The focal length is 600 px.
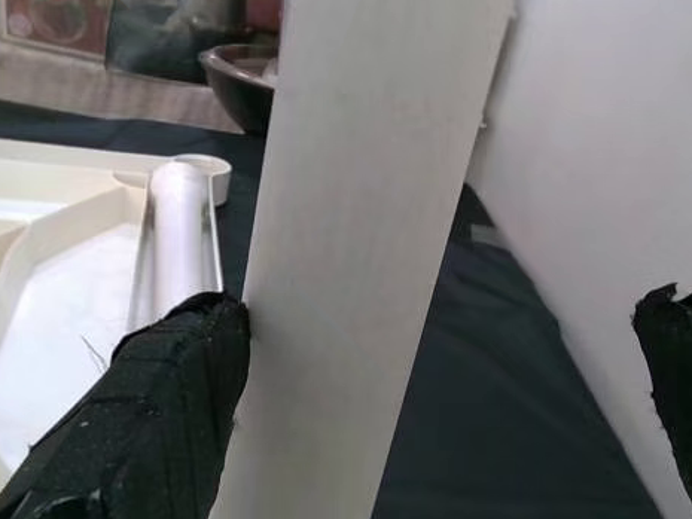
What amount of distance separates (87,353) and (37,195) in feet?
0.691

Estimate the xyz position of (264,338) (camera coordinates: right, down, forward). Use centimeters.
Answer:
(-1.4, 1.3, 10.2)

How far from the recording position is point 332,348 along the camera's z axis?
0.100 m

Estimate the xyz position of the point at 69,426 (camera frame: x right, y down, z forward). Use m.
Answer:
(-0.030, 0.018, 0.069)

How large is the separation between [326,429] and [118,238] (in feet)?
1.281

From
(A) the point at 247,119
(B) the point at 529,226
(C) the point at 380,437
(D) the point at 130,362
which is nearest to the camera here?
(D) the point at 130,362

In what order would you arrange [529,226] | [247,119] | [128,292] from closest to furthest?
[128,292] → [529,226] → [247,119]

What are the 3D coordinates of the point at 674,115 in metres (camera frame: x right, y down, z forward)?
(0.230, -0.101, 0.399)

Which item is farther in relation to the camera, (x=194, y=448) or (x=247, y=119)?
(x=247, y=119)

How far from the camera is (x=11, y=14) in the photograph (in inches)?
41.13

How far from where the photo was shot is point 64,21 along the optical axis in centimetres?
104.4

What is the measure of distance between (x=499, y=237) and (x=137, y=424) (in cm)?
60.5

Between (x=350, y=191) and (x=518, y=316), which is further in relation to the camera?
(x=518, y=316)

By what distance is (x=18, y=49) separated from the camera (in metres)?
1.042

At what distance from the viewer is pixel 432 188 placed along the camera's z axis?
0.091 meters

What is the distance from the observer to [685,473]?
8.4cm

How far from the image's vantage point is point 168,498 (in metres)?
0.072

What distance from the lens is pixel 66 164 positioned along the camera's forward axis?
52.3 cm

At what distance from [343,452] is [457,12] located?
0.075 meters

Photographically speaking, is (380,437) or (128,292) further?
(128,292)

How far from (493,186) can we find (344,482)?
629mm

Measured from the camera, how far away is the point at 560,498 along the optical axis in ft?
1.013

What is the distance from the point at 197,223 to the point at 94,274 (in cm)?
8.0
